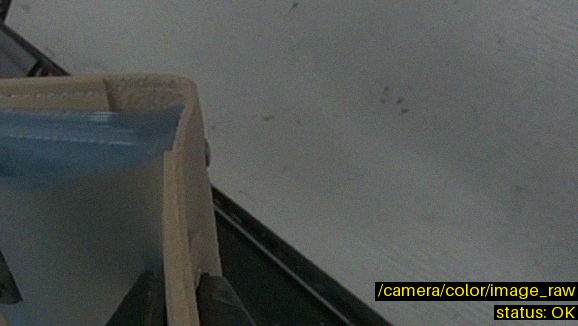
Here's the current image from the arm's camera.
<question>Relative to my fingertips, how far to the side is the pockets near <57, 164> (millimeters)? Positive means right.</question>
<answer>-27</answer>
